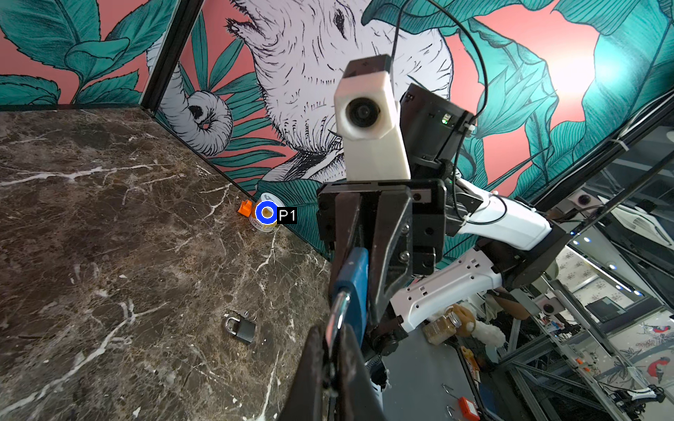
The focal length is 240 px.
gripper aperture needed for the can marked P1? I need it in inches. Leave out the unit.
2.8
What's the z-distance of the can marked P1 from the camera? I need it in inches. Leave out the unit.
23.0
